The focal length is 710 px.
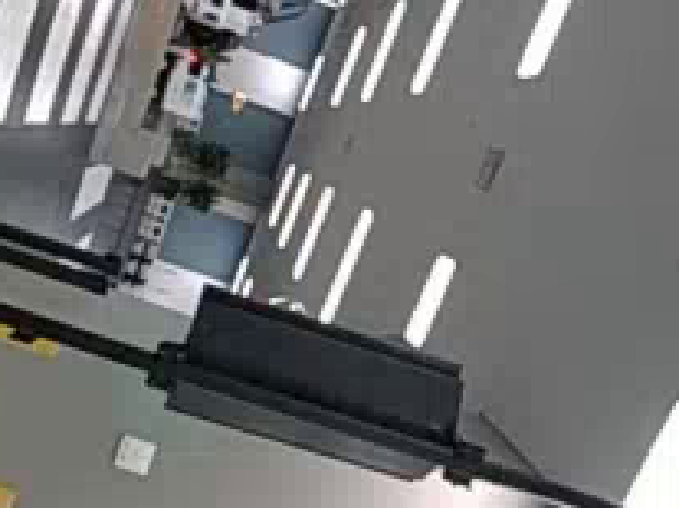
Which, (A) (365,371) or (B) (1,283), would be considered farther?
(B) (1,283)

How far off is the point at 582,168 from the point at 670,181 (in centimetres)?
63.4

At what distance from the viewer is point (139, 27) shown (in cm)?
622.6

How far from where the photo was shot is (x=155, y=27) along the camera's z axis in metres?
6.25

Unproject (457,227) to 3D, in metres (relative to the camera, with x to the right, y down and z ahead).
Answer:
(0.684, -0.154, 4.426)

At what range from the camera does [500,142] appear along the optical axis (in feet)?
14.09

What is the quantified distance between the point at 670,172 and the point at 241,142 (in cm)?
720.2

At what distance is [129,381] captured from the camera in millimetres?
2290

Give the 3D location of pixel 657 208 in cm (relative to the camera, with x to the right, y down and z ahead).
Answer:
(113.1, -16.3, 277.1)

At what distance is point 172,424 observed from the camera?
2.34 metres

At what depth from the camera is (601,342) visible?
2783mm

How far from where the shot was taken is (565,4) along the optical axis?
163.01 inches

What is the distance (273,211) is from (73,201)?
11.995ft

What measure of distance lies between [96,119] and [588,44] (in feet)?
12.28

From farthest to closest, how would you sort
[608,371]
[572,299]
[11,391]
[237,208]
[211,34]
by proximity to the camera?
1. [237,208]
2. [211,34]
3. [572,299]
4. [608,371]
5. [11,391]

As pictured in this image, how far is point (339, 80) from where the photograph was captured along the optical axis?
871.0 cm

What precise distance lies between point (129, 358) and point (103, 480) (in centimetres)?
98.3

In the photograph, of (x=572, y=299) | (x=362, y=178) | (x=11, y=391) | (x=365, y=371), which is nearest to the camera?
(x=365, y=371)

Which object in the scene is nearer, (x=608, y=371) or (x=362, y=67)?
(x=608, y=371)

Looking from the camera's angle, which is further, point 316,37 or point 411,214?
point 316,37

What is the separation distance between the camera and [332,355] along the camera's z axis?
5.739 ft

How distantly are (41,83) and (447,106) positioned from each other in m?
2.93

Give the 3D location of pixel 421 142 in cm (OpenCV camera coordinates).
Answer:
(59.9, -85.1, 563.1)
